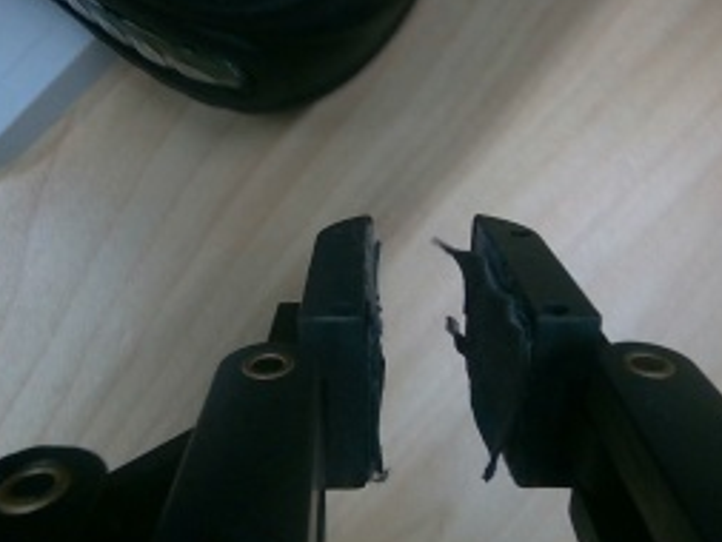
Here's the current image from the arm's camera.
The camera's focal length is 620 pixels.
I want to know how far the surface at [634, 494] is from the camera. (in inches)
It's roughly 2.5 inches from the lens.
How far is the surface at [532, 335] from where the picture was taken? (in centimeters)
Roughly 8.1 centimeters from the viewpoint.
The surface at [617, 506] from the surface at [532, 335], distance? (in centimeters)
Looks like 2.3 centimeters.
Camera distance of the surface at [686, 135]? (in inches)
About 6.5 inches.
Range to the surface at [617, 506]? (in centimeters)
Depth: 7.3 centimeters.
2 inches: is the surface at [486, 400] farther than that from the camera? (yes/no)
Yes
